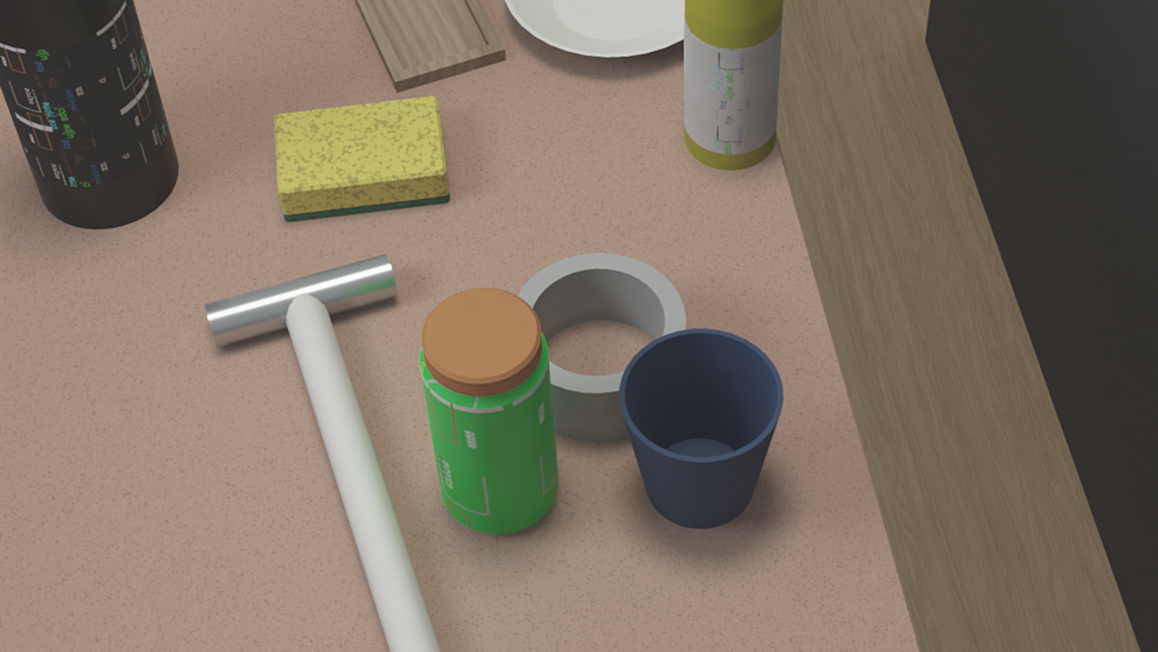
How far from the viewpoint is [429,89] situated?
135.8 cm

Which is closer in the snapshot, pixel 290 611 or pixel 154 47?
pixel 290 611

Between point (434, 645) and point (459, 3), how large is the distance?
19.43 inches

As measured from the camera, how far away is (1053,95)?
190.3 cm

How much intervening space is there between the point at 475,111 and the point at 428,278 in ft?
0.455

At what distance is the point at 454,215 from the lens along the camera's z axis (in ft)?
4.237

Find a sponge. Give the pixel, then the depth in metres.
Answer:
(361,159), 1.283 metres

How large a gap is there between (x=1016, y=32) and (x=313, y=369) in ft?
3.359

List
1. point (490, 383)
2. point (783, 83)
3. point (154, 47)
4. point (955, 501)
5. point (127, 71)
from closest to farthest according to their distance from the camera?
point (490, 383), point (127, 71), point (154, 47), point (955, 501), point (783, 83)

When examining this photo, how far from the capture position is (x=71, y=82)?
1195 millimetres

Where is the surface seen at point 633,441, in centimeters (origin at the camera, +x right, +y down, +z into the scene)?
(2.8, 6.0, 110.1)

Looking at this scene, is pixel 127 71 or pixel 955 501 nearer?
pixel 127 71

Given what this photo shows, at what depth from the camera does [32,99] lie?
1.207m

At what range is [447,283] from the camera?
1259 millimetres

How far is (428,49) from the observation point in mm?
1376

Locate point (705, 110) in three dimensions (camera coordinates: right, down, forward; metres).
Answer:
(0.076, -0.130, 1.270)

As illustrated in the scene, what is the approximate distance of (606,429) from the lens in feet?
3.851

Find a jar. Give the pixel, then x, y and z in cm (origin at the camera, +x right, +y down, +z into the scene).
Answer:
[490,409], at (-4.4, 4.2, 105.1)

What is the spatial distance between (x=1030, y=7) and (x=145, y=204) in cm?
96.2
